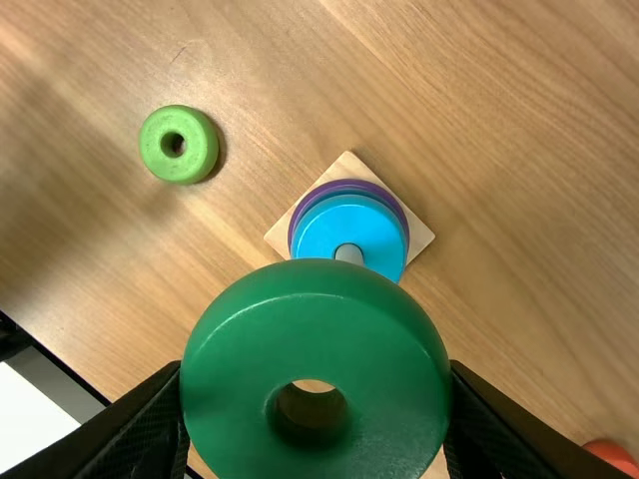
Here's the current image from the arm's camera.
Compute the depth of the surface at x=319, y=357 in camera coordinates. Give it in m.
Around 0.082m
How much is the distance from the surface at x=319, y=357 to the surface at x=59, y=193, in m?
Around 0.293m
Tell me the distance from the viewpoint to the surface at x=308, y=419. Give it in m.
Around 0.098m
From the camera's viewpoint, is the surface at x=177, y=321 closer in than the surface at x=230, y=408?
No
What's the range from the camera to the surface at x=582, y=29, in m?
Around 0.244m
